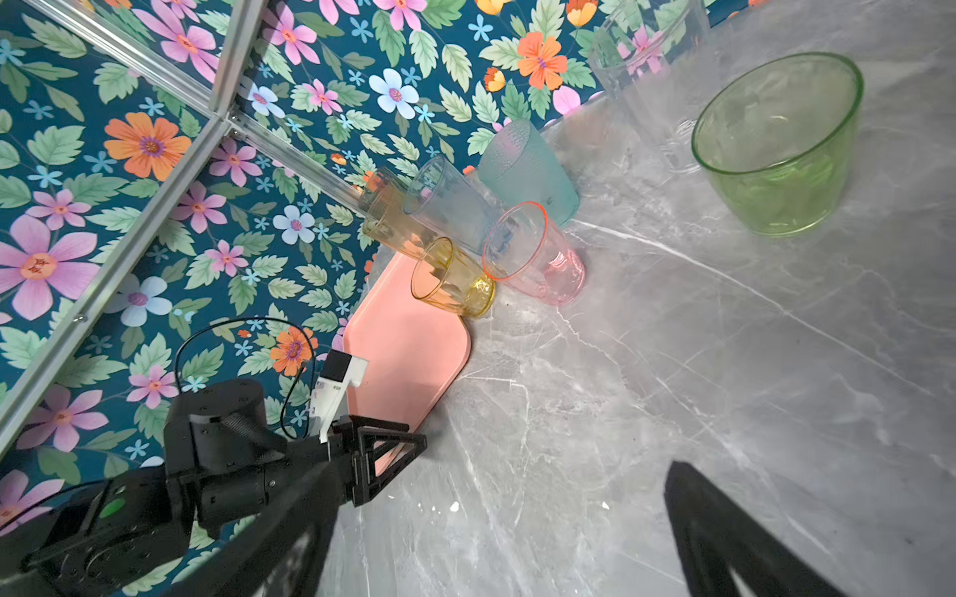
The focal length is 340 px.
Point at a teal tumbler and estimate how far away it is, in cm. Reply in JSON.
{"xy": [519, 168], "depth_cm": 35.0}
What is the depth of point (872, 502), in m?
0.177
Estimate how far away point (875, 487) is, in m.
0.178
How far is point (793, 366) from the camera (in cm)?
22.1
